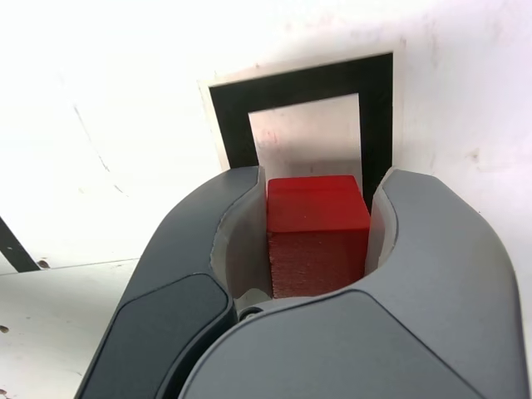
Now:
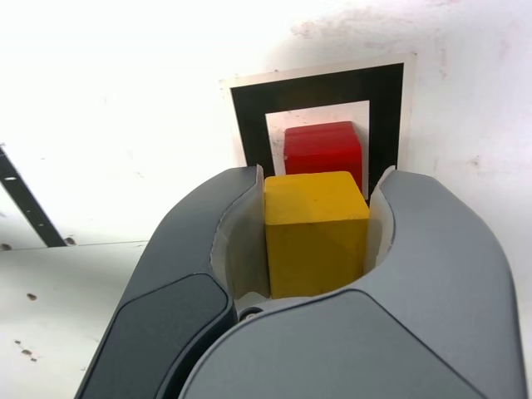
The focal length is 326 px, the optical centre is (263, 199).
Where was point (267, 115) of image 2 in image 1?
[250, 114]
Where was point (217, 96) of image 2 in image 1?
[196, 97]
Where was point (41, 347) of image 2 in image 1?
[16, 386]
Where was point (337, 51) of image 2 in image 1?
[321, 43]
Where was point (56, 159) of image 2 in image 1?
[23, 174]
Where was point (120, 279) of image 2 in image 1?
[102, 304]
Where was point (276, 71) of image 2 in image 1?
[257, 66]
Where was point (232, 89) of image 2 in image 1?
[211, 88]
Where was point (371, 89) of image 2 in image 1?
[360, 82]
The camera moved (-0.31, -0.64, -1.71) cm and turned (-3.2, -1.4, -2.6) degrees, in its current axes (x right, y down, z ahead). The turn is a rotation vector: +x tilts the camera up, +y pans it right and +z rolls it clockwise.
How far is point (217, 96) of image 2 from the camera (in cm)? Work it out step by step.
Same point in image 1: (196, 97)
Lens distortion: small
Without the rotation = (196, 97) rotated by (3.2, 1.4, 2.6) degrees = (208, 74)
Shift in y = 74 - 96 = -22 px
Pixels from centre = 74 - 199 = -125 px
Depth = (focal length * move down - pixels from centre * move ahead) / shift = (326 * (-0.64) - (-125) * (-1.71)) / (-22) = (-208.64 - 213.75) / (-22) = -422.39 / (-22) = 19.2 cm
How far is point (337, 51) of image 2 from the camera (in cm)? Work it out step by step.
Same point in image 1: (321, 43)
Lens distortion: small
Without the rotation = (321, 43) rotated by (3.2, 1.4, 2.6) degrees = (339, 22)
Shift in y = 22 - 51 = -29 px
Pixels from centre = 22 - 199 = -177 px
Depth = (focal length * move down - pixels from centre * move ahead) / shift = (326 * (-0.64) - (-177) * (-1.71)) / (-29) = (-208.64 - 302.67) / (-29) = -511.31 / (-29) = 17.6 cm
